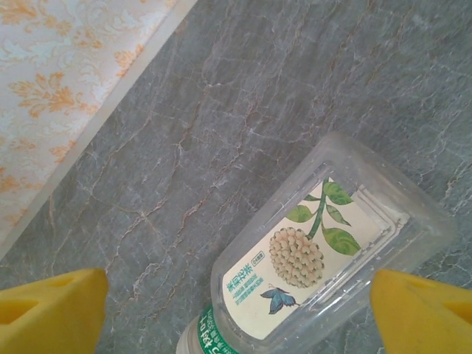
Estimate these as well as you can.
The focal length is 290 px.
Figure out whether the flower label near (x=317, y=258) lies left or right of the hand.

For the flower label near (x=317, y=258), it's right.

